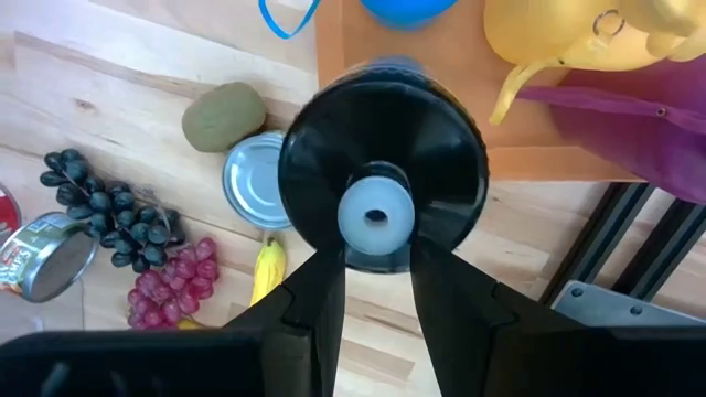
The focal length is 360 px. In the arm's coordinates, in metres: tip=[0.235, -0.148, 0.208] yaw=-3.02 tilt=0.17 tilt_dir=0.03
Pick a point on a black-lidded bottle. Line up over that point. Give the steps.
Black-lidded bottle: at (382, 181)
Where the gripper would land: (407, 133)
Offset right in the picture ≈ -0.001 m
Offset up in the picture ≈ 0.026 m, ignoring height (the point only appears below the landing spot because of the viewpoint)
Picture right, in the arm's axes = (cos(yaw), sin(yaw)) = (cos(-3.02), sin(-3.02)) = (-0.993, -0.121)
Picture up, in the arm's axes = (-sin(yaw), cos(yaw)) = (0.121, -0.993)
Move = offset right × picture right + offset up × picture up = -0.001 × (-0.993, -0.121) + 0.026 × (0.121, -0.993) = (0.004, -0.026) m
Target = tip + move = (0.235, -0.148) + (0.004, -0.026) = (0.239, -0.174) m
Distance to move = √(0.004² + (-0.026)²) = 0.026 m
Lined up already (within 0.02 m)? 0.026 ≥ 0.02, so no
